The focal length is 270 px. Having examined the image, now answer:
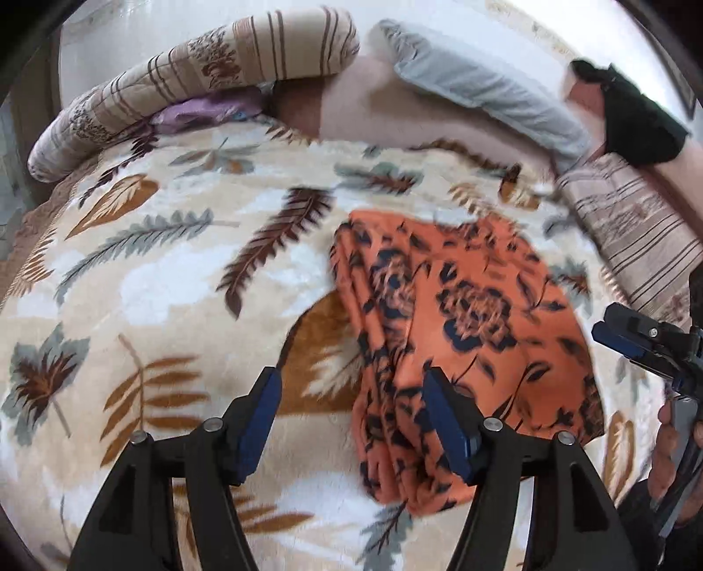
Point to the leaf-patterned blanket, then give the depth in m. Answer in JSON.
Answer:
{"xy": [175, 272], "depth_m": 0.222}

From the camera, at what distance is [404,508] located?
0.445 feet

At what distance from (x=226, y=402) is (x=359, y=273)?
5.40 inches

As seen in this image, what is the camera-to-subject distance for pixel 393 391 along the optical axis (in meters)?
0.144

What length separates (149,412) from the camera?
0.470 feet

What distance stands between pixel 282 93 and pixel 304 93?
0.052 m

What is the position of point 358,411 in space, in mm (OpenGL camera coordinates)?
(6, -73, -167)

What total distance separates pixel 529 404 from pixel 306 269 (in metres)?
0.223

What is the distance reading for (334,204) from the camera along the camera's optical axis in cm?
32.6

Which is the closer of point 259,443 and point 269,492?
point 259,443

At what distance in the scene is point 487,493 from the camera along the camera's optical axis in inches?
1.84

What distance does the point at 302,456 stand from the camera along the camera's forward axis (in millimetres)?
150

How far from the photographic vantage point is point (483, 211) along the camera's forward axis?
403 mm

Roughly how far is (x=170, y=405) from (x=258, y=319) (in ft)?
0.327

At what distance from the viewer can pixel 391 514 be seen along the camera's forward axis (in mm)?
133

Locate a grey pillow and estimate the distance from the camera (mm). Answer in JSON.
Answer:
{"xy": [483, 96], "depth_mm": 375}

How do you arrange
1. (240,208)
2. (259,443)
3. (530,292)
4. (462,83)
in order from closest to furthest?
(259,443), (530,292), (240,208), (462,83)

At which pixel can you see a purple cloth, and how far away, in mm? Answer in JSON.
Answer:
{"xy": [206, 112], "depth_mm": 336}

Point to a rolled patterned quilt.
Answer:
[197,74]

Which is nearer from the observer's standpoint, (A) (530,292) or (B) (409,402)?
(B) (409,402)

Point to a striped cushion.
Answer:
[636,229]

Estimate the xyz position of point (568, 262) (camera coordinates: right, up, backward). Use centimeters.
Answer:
(41.0, 7.3, -38.0)
